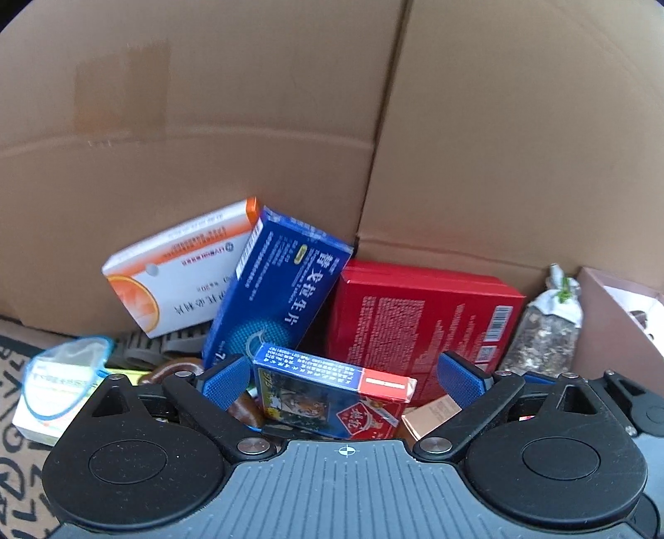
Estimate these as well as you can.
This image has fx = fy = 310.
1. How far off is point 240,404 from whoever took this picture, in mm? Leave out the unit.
181
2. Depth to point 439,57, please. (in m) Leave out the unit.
0.138
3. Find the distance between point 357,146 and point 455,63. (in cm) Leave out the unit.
8.1
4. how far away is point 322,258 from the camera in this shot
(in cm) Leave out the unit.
17.3
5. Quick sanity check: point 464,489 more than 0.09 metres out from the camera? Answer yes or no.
no
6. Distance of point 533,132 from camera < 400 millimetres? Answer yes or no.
yes
